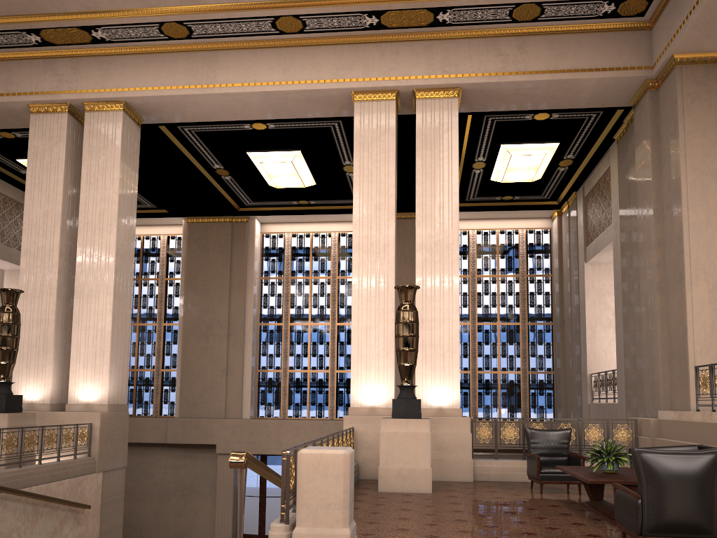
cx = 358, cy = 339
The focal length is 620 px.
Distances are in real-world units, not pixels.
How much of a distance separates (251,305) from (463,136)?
7767 millimetres

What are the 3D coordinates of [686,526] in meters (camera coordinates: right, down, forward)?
(2.45, 1.39, 4.60)

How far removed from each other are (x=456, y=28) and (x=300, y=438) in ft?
34.0

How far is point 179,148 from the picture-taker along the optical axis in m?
13.0

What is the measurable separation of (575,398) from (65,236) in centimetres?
1180

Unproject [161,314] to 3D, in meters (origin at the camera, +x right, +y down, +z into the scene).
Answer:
(-5.75, -0.73, 18.01)

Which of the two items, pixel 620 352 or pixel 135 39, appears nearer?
pixel 135 39

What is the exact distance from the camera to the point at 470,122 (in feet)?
38.6

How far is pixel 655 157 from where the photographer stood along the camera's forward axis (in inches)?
384

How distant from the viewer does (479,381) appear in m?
16.9

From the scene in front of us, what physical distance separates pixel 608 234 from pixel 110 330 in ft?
32.3

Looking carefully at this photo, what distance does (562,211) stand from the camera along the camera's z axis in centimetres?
1636

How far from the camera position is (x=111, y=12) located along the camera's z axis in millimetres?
9811

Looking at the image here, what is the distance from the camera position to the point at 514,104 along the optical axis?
1071cm

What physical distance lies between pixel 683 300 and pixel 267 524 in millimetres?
11861

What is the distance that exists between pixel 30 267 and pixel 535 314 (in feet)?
40.3

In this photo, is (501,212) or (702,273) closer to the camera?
(702,273)

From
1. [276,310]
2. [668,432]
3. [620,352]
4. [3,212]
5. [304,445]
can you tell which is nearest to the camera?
[304,445]

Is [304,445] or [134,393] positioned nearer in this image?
[304,445]

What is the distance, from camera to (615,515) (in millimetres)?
5189

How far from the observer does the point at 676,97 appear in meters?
9.15

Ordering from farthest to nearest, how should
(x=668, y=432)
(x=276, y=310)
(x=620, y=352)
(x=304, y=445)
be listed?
(x=276, y=310) > (x=620, y=352) > (x=668, y=432) > (x=304, y=445)

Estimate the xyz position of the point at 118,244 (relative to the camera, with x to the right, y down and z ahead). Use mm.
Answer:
(-4133, -1637, 10631)
